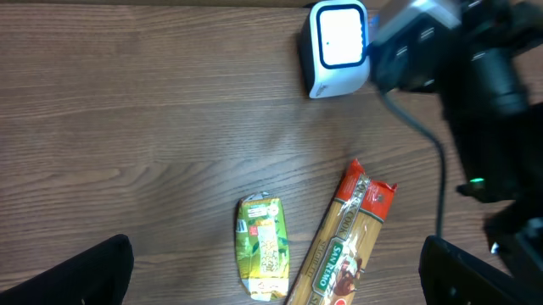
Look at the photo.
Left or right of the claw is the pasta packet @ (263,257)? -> Aligning the TCP with the pasta packet @ (263,257) requires a shift to the left.
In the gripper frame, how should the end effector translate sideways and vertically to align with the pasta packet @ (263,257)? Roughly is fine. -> In the gripper frame, pointing the fingers straight at the pasta packet @ (263,257) calls for a shift of 1cm left and 22cm down.
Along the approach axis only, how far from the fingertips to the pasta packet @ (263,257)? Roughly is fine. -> For the fingertips to be even with the pasta packet @ (263,257), the arm must advance 20cm.
